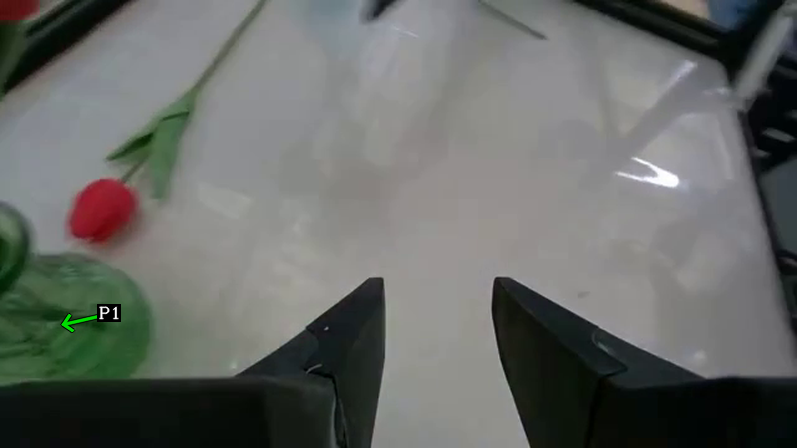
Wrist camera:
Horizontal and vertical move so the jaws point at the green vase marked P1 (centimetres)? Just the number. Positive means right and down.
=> [-16.6, 4.8]
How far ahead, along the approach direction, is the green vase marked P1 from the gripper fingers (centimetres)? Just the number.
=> 6.0
